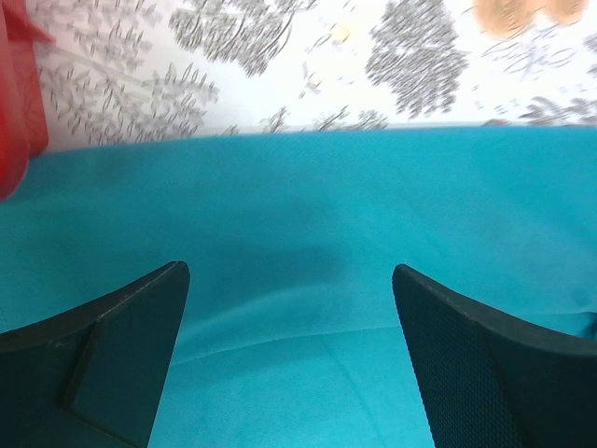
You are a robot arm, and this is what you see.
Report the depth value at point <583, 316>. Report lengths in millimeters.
Its depth is about 249 mm.

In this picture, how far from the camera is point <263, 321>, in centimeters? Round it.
Point <263, 321> sits about 19 cm away.

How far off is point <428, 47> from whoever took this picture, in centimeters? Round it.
19 cm.

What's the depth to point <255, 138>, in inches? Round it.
7 in.

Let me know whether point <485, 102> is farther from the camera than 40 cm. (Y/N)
N

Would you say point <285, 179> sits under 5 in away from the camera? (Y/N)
N

